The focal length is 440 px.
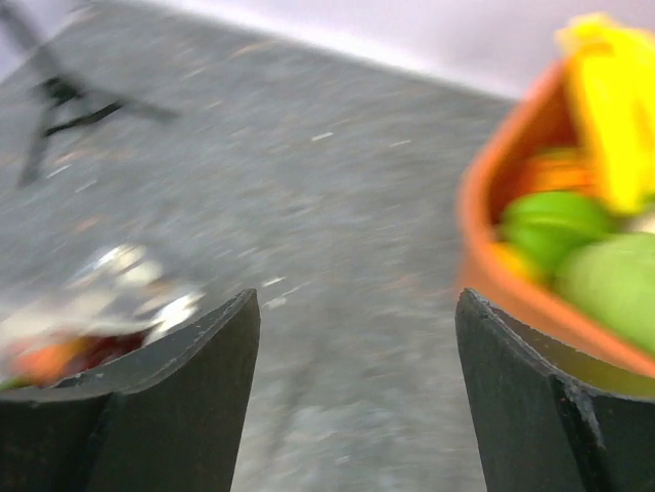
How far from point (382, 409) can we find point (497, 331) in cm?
31.8

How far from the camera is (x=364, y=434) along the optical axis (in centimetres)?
38.4

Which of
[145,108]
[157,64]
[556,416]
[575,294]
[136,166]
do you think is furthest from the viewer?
[157,64]

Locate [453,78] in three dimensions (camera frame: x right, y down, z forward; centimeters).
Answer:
(17.3, -22.9, 59.2)

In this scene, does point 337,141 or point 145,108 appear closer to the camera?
point 337,141

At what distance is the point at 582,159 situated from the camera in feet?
1.166

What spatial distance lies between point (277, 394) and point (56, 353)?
203 mm

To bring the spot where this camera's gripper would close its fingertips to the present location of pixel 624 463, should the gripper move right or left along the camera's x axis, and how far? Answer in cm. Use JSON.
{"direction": "right", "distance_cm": 2.8}

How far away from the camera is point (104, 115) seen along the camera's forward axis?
23.58 inches

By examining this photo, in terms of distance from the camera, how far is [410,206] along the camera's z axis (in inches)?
19.51

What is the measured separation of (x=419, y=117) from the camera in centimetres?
56.1

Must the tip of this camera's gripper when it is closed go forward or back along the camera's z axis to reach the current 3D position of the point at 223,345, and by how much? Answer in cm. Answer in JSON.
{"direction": "back", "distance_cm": 3.9}

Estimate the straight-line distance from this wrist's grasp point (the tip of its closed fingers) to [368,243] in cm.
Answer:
33.0

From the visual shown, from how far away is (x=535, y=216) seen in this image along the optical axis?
308 millimetres

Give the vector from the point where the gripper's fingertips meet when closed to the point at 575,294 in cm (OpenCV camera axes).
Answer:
(14.5, 1.3, 11.6)

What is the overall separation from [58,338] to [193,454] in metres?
0.407

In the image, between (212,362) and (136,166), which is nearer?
(212,362)

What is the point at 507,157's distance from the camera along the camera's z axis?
329 mm

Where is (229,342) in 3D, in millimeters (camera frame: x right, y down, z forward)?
(-25, 25, 115)

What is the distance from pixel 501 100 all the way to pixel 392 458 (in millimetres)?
454

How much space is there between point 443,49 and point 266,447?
1.711ft

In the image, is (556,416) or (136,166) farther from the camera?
(136,166)

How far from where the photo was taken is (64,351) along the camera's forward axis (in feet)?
1.370

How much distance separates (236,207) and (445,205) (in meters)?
0.237

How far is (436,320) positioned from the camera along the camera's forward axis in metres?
0.428

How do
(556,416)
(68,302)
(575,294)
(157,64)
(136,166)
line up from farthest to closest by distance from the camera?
(157,64) > (136,166) > (68,302) > (575,294) > (556,416)

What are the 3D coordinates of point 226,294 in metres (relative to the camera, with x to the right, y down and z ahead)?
(-0.102, 0.050, 0.460)
